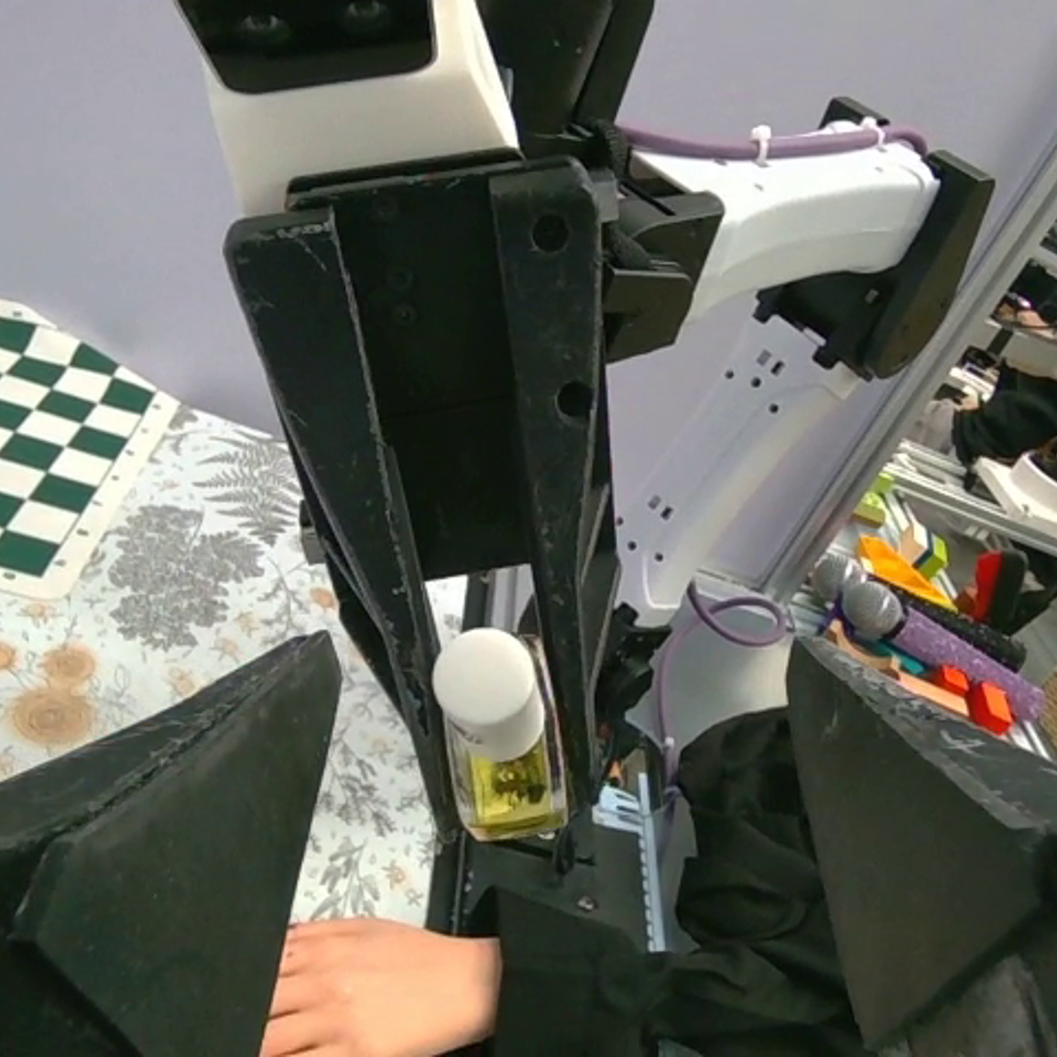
> What's the distance from my viewpoint to the white cap at (487,672)? Report lengths in inches.
5.7
> open gripper how much for the white cap at (487,672)? Report lengths in inches.
0.6
